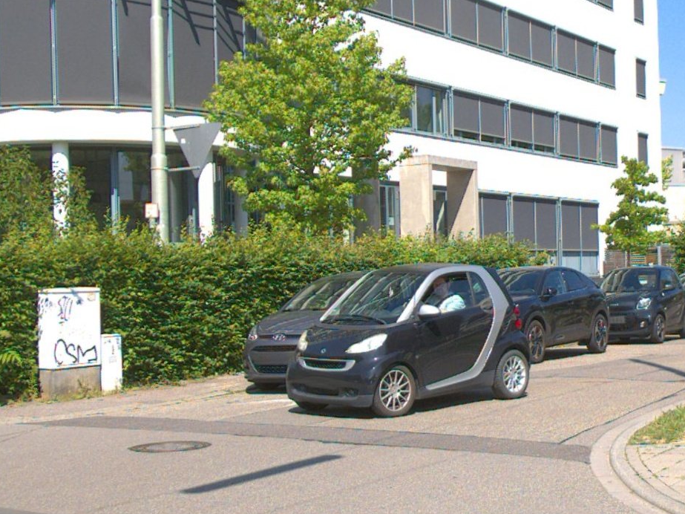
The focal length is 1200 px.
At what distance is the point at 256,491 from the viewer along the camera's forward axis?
26.3 feet

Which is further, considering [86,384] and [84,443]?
[86,384]

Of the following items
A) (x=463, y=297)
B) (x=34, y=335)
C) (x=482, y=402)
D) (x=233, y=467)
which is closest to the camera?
(x=233, y=467)

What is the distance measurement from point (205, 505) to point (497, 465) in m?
2.24

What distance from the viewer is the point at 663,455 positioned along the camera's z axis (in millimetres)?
8672

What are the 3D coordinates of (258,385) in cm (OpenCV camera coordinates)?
(-104, 154, 1524)

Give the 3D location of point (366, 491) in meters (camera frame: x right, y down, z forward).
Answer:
(0.16, 1.46, 7.87)

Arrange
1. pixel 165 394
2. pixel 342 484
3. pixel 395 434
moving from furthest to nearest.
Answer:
pixel 165 394
pixel 395 434
pixel 342 484

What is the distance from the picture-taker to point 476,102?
39652 mm

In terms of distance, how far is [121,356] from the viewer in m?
16.6

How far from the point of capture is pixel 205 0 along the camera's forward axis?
82.2ft

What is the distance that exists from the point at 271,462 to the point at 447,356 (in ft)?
14.6

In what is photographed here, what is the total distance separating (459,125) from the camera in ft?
128

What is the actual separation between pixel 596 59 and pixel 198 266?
110ft

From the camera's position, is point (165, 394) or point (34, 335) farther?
point (34, 335)

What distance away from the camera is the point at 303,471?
348 inches

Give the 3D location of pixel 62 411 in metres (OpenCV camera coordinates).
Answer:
(-2.96, 1.57, 13.19)

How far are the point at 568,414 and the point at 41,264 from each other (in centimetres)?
773

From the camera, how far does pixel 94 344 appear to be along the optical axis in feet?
53.6

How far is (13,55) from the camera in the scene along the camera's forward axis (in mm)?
24260

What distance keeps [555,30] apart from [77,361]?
32138 mm

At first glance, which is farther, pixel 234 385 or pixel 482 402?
pixel 234 385

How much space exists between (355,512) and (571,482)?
1633 mm
